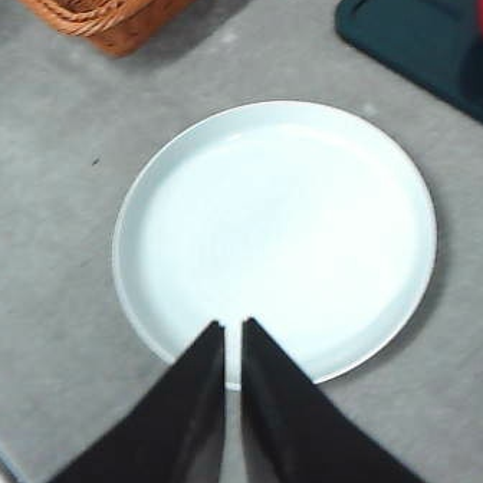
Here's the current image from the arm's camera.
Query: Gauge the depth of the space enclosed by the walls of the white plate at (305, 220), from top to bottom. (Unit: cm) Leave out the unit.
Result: 1.4
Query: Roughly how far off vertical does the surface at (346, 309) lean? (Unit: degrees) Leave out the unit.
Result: 89
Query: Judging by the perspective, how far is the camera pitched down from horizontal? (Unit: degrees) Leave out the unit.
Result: 62
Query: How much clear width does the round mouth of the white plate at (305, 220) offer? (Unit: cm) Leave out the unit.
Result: 17.3
